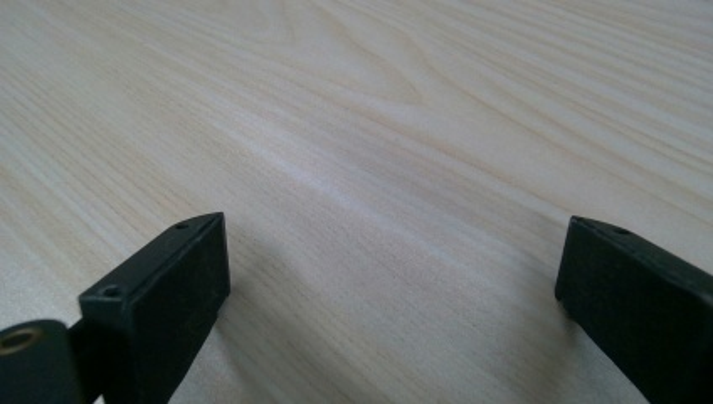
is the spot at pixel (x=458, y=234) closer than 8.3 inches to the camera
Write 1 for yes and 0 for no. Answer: 1
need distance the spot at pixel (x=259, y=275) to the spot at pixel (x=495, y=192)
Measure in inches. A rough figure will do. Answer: 3
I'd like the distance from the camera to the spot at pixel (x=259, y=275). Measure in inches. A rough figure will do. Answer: 4
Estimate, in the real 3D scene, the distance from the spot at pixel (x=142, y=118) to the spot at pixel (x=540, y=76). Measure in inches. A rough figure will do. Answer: 6
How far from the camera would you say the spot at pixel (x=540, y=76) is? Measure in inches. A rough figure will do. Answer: 5
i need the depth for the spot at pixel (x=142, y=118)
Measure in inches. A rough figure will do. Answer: 5
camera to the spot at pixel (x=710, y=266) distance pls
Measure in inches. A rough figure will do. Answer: 4
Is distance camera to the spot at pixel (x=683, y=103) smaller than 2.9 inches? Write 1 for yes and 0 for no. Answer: 0
